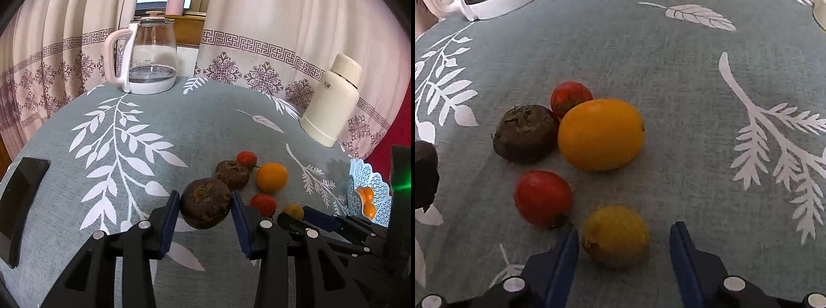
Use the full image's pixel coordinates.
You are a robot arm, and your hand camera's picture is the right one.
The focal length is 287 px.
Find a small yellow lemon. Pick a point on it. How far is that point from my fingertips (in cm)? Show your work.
Where the fingertips would meet: at (626, 235), depth ≈ 12.9 cm
Small yellow lemon: at (616, 235), depth ≈ 11.0 cm
Ahead = object depth - fingertip depth = 11.0 - 12.9 = -1.9 cm
Right of the fingertips ≈ -0.4 cm
Down from the fingertips ≈ -0.5 cm
Total distance = sqrt(ahead^2 + right^2 + down^2) = sqrt((-1.9)^2 + (-0.4)^2 + (-0.5)^2) = 2.0 cm
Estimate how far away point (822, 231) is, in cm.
11.1
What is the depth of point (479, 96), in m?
0.218
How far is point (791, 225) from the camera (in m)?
0.117
